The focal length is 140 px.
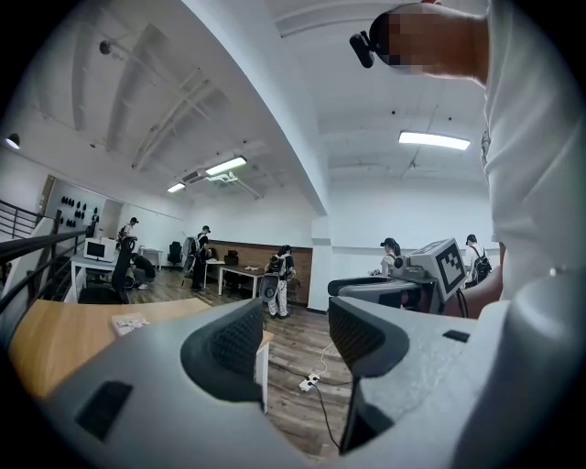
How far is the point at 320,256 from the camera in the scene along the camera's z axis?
2.926 meters

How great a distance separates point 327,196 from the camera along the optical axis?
111.41 inches

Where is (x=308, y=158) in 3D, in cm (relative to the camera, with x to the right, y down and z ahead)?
(15.3, -87.5, 153.5)

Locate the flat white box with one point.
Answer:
[127,323]

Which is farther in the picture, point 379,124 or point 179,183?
point 179,183

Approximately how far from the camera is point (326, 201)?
2709 mm

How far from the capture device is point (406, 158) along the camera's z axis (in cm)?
213.4

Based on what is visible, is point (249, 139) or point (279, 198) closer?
point (249, 139)

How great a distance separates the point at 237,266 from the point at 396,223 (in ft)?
13.036

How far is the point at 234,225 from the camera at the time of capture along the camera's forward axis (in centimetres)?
410.5

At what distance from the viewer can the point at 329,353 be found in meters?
1.397

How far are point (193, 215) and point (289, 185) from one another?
4425 millimetres

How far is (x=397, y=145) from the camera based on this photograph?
1901 millimetres

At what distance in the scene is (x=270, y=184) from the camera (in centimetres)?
376.8

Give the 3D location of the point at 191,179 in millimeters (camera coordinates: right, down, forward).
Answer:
(-2640, -1356, 2924)

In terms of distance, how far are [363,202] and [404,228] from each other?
1.029 m

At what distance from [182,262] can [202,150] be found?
453.8cm

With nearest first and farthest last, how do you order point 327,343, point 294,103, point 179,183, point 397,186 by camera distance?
1. point 294,103
2. point 327,343
3. point 397,186
4. point 179,183
